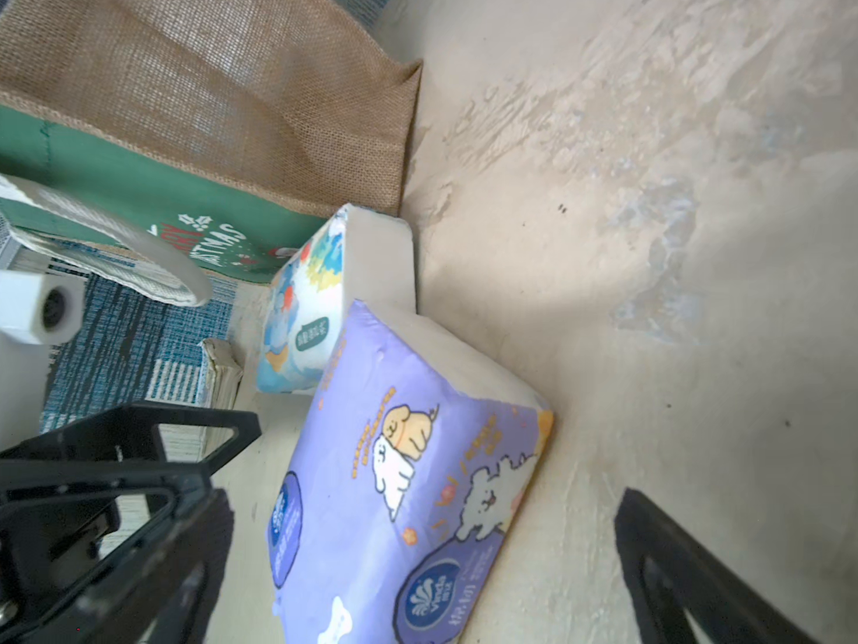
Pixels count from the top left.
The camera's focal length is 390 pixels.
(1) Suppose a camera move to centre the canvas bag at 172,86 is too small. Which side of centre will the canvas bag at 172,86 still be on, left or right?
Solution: left
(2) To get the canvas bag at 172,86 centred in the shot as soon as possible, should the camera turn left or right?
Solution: left
